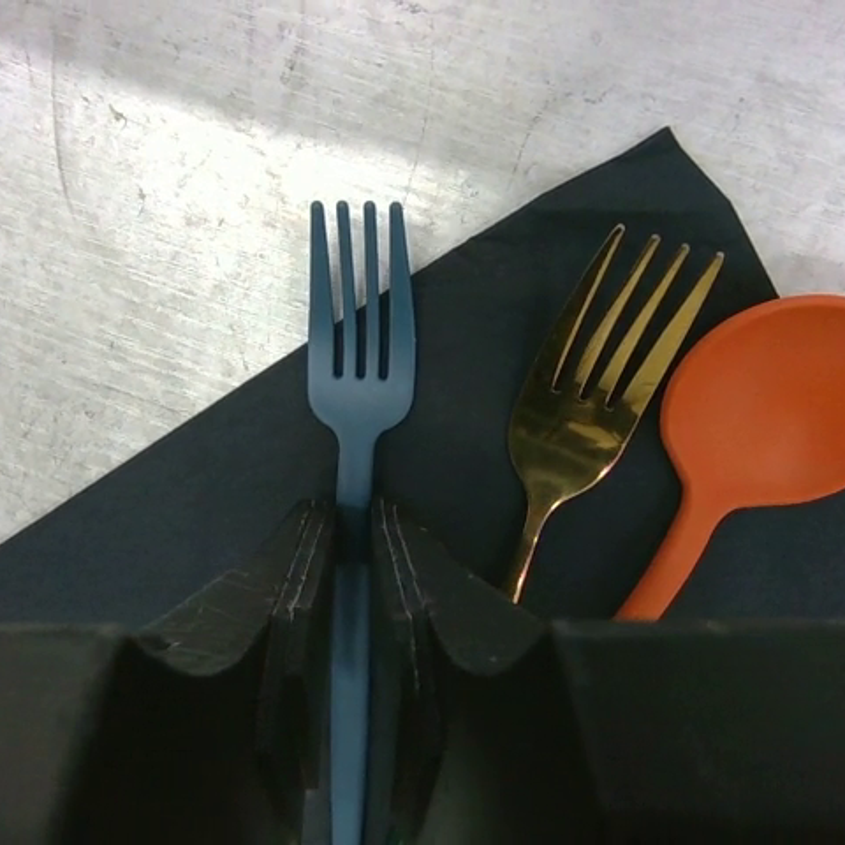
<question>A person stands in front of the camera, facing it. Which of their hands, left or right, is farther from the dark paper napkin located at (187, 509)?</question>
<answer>Left</answer>
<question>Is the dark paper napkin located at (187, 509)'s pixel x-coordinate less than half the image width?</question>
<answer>Yes</answer>
